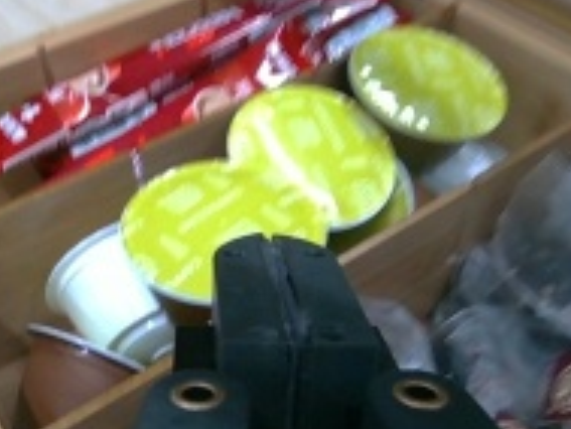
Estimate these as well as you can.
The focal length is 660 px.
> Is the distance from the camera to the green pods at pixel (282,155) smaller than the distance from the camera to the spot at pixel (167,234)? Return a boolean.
false
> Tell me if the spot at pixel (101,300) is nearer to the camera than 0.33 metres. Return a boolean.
true
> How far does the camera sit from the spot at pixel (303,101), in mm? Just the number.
216
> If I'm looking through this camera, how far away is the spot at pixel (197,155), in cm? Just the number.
20.9
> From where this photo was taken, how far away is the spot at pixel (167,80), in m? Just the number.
0.221
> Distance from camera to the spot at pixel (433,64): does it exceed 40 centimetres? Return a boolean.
false
